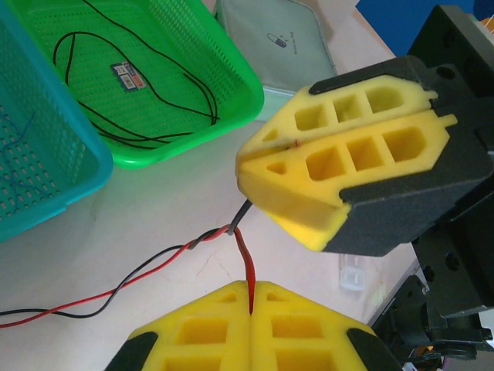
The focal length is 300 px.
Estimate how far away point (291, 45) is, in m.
0.560
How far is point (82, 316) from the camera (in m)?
0.333
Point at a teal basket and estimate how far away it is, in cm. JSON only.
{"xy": [55, 160], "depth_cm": 37.6}
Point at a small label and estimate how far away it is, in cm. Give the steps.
Pixel: (131, 80)
Opposite edges: (119, 63), (137, 89)
Size in pixels = sqrt((137 - 119)**2 + (89 - 63)**2) = 32 px
Physical size ~ 5.2 cm
Depth = focal length * physical size / size in pixels = 300 * 5.2 / 32 = 48.8 cm
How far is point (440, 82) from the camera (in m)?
0.097
